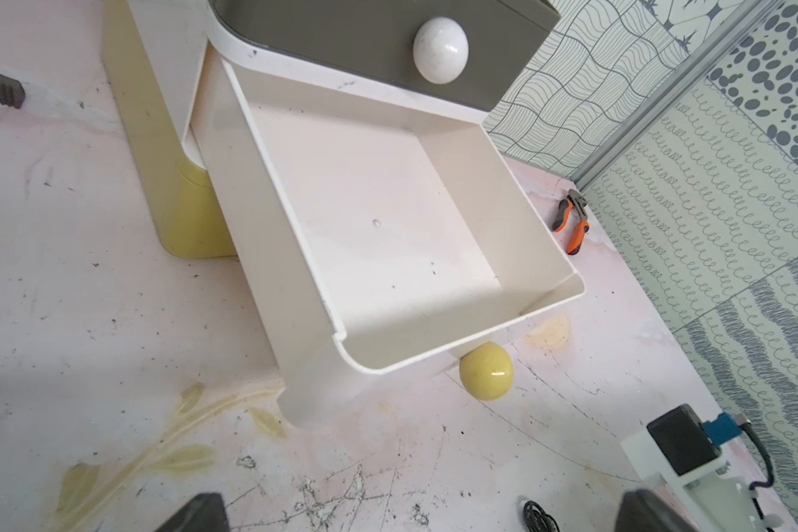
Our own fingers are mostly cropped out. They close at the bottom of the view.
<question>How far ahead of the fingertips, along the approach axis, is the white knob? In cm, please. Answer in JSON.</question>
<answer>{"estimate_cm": 17.2}</answer>
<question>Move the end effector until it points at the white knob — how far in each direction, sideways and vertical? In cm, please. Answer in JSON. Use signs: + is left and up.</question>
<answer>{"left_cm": -0.9, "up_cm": 9.4}</answer>
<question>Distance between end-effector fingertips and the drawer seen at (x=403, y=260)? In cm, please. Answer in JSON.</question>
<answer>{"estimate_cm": 18.4}</answer>
